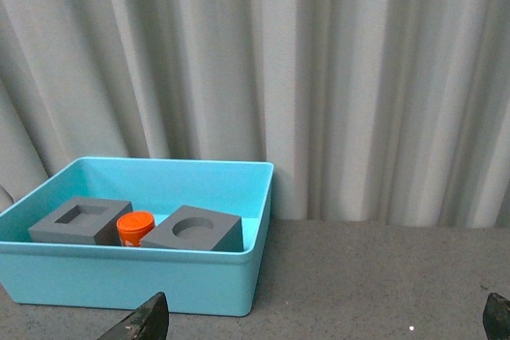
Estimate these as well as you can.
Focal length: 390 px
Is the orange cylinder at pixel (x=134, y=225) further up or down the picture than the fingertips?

up

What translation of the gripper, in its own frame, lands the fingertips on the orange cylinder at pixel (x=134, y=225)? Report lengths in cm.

19.7 cm to the left / 17.8 cm down / 32.9 cm forward

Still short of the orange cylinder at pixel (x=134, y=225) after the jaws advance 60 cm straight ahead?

no

